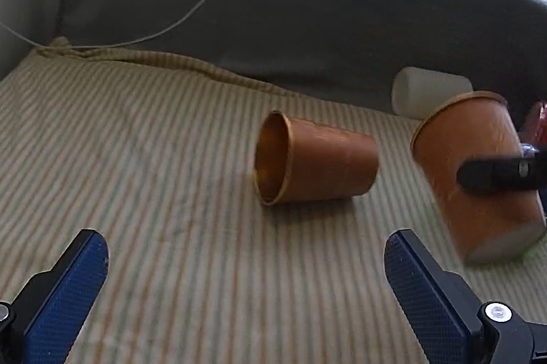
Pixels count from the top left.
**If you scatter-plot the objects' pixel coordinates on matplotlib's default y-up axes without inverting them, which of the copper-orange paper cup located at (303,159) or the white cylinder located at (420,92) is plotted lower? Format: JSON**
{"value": "the white cylinder"}

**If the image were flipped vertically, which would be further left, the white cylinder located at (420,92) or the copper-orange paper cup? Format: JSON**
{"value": "the copper-orange paper cup"}

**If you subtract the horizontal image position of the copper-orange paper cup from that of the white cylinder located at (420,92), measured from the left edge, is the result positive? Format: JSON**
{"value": "yes"}

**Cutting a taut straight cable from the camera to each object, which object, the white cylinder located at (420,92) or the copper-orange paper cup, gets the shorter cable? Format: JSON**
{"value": "the copper-orange paper cup"}

